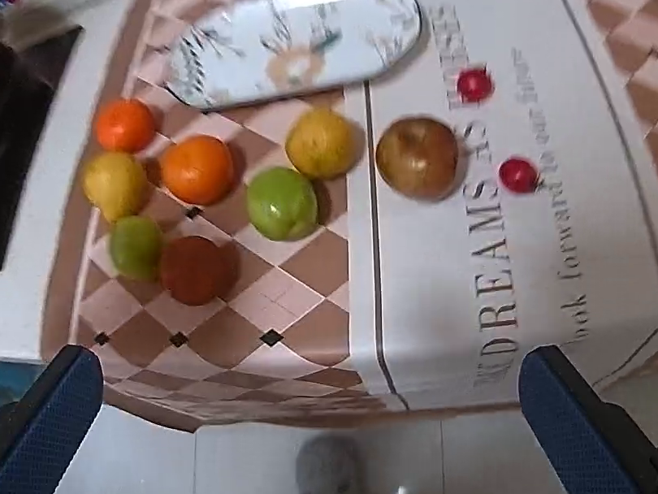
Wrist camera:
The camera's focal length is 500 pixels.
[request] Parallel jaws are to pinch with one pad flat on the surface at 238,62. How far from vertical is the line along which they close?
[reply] around 1 deg
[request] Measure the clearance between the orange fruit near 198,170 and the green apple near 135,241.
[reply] around 3.3 cm
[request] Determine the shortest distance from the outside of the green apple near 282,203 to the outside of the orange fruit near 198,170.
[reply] around 4.0 cm
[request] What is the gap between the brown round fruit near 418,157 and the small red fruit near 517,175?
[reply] around 3.7 cm
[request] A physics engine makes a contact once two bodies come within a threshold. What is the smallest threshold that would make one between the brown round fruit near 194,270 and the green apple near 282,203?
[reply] around 3.1 cm
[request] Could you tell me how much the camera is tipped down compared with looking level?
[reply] around 63 deg
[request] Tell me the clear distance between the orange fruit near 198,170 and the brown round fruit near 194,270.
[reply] around 4.9 cm
